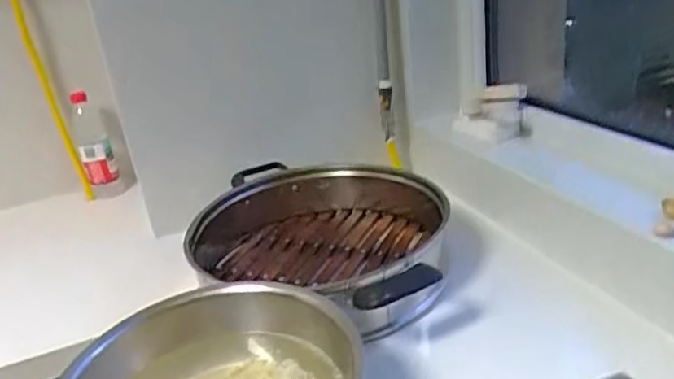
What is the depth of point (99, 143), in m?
1.20
